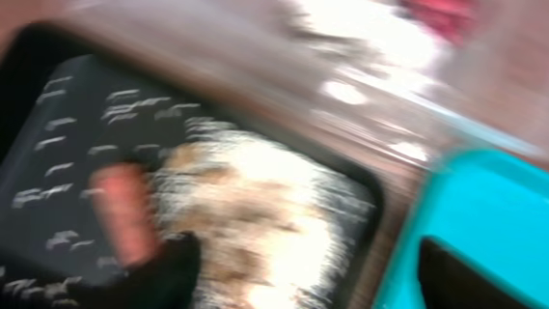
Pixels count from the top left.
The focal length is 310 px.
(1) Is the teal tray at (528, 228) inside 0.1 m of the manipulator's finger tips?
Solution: No
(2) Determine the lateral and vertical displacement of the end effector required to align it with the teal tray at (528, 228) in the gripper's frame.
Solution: Right: 7.1 in, down: 4.3 in
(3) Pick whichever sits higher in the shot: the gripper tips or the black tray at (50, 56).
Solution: The black tray at (50, 56)
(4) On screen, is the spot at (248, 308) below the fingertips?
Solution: Yes
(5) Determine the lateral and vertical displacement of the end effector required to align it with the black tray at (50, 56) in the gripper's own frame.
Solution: Left: 7.5 in, up: 1.0 in
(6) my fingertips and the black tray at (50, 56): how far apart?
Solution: ~9.8 in
